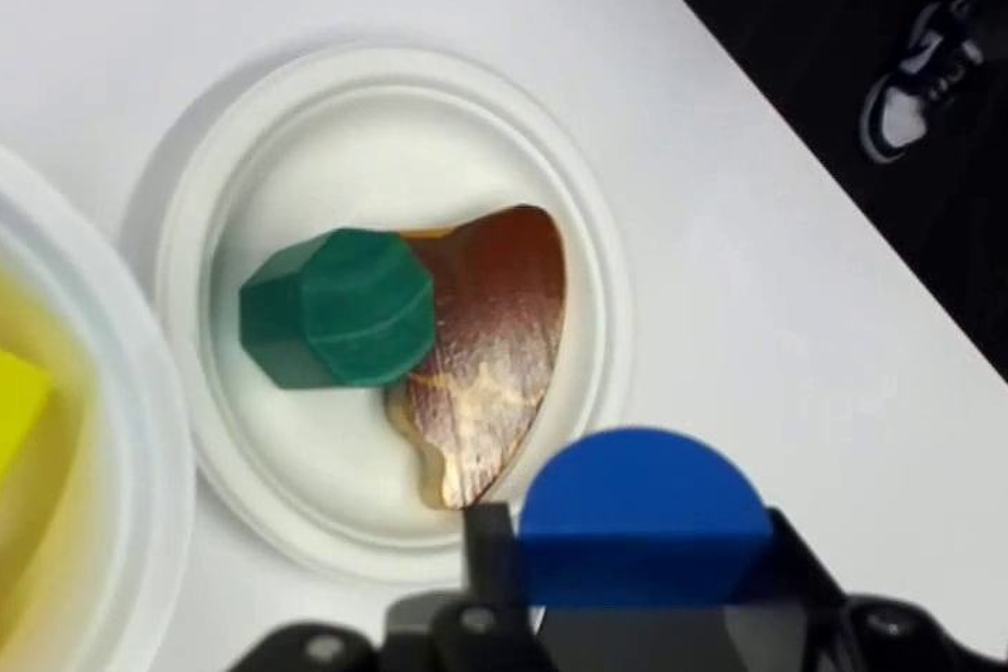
| the blue half-round block at (645, 502)_width (metres) | 0.039 |
| farther object (the dark green block at (345, 311) | the white plate) | white plate |
| the blue half-round block at (645, 502)–the white bowl at (149, 512) distance (metres) | 0.109 |
